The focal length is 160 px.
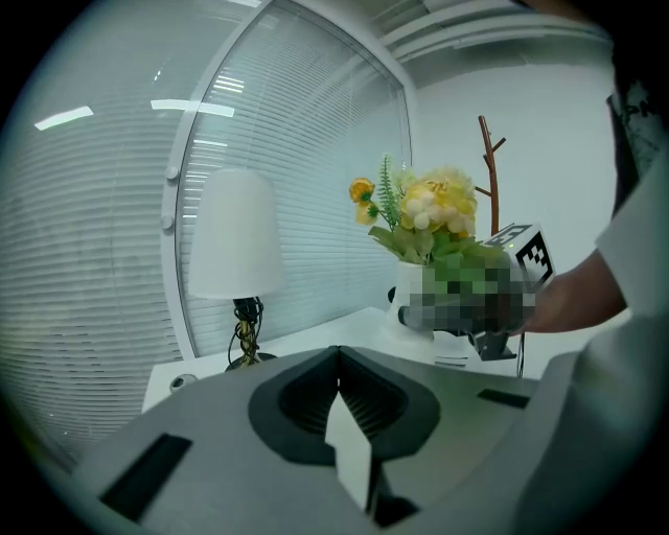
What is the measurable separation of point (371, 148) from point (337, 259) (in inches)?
20.66

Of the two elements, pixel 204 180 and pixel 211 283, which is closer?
pixel 211 283

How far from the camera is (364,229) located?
624mm

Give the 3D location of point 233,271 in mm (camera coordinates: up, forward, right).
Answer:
(-4, 163, -117)

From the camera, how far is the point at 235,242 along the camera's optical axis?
165 mm

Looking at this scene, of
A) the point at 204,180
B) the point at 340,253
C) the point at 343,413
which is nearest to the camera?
the point at 343,413

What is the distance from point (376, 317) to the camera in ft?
1.922

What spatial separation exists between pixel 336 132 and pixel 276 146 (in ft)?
0.828

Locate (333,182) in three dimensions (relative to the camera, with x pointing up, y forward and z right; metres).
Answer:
(0.289, 0.497, -0.004)

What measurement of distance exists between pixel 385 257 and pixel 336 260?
0.313m

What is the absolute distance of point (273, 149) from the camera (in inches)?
14.03

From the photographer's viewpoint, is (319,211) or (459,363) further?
(319,211)

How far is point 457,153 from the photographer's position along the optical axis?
658 mm

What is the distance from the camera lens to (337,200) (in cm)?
51.6

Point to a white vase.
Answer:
(405, 298)

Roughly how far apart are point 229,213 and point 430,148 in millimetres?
1145

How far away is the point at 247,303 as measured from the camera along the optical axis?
9.15 inches

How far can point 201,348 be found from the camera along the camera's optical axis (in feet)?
0.981
